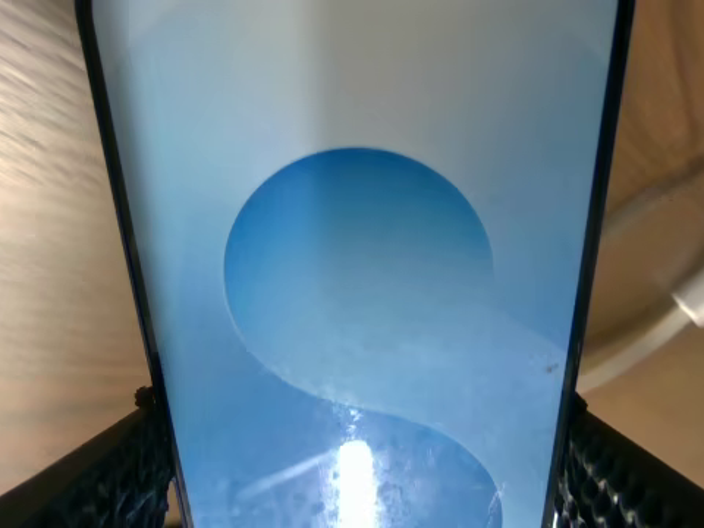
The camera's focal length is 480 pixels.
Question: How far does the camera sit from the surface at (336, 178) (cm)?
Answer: 7.5cm

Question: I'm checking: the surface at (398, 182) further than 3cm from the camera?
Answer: yes

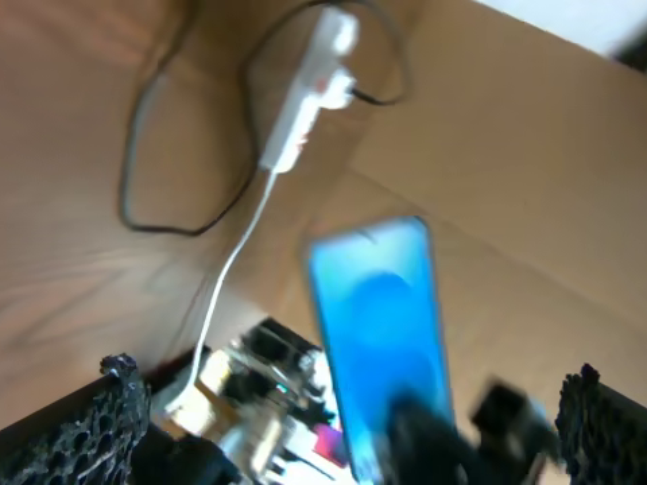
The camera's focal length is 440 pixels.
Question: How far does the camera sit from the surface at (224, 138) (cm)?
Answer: 47.3cm

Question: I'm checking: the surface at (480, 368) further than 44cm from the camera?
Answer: yes

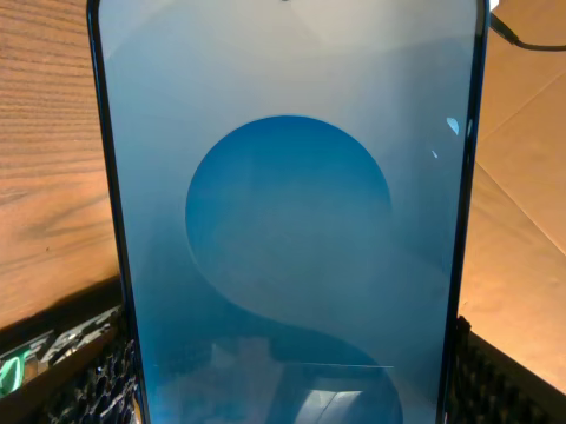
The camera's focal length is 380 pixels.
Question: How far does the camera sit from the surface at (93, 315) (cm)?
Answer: 41.2cm

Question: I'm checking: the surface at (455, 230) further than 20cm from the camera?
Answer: no

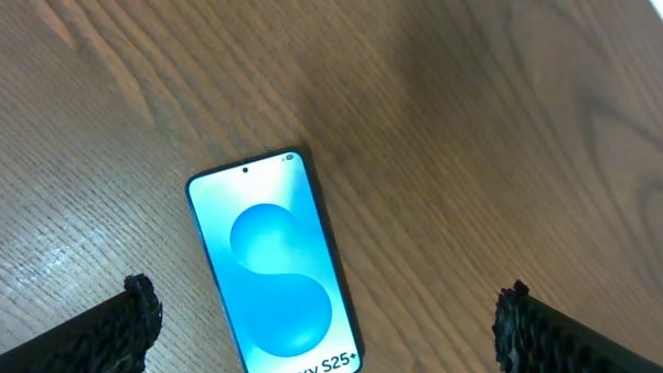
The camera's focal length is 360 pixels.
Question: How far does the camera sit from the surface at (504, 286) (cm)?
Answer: 27.8cm

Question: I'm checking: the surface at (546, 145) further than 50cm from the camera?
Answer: no

